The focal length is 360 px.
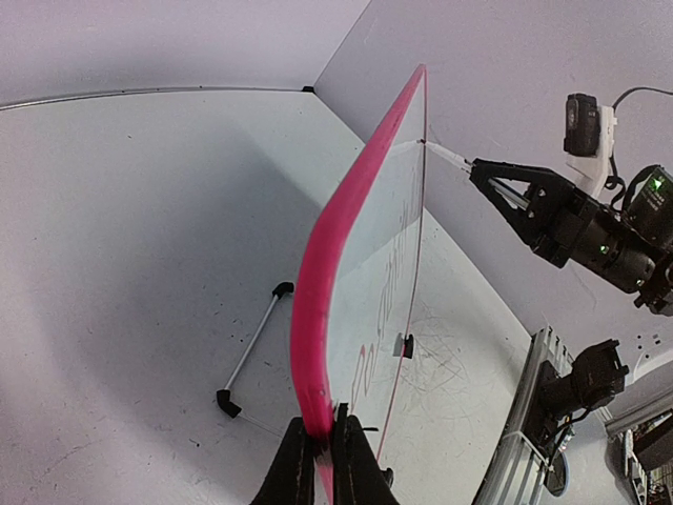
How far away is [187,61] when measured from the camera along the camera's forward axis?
0.513 m

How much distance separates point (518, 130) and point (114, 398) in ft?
2.283

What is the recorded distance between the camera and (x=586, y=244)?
0.820 ft

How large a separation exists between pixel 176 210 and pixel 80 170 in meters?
0.124

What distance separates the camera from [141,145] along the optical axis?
0.399 metres

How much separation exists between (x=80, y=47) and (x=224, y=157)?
27.1 centimetres

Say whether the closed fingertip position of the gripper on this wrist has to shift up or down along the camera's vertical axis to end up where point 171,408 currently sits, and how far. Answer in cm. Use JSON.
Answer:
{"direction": "down", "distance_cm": 7.7}

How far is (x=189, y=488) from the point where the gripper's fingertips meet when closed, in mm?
205

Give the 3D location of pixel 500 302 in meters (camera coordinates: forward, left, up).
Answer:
(0.623, -0.328, -0.107)

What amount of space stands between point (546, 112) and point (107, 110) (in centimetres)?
70.0

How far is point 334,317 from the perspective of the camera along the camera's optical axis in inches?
2.89

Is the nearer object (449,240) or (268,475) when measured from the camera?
(268,475)

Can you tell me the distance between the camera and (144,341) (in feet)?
0.879

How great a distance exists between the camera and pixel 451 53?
1.939 ft

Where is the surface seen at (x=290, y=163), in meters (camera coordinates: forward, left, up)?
(0.540, 0.057, 0.127)

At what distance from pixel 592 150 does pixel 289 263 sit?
0.333 meters

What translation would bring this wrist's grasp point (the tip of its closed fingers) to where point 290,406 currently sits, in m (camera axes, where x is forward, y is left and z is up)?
(0.209, 0.034, -0.094)

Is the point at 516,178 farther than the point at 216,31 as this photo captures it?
No

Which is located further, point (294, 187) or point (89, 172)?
point (294, 187)

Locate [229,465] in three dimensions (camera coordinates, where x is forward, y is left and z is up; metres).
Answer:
(0.242, 0.078, -0.175)

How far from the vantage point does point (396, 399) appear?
0.366 meters

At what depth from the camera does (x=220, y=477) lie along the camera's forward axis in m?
0.231

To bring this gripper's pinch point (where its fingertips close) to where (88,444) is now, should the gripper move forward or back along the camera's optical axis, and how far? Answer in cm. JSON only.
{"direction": "forward", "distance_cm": 9.9}

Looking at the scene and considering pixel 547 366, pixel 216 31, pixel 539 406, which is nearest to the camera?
pixel 539 406

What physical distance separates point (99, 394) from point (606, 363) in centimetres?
60.3

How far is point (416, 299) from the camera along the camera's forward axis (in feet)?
1.620

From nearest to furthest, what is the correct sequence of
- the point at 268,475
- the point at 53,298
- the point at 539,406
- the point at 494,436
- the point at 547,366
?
the point at 268,475 → the point at 53,298 → the point at 494,436 → the point at 539,406 → the point at 547,366
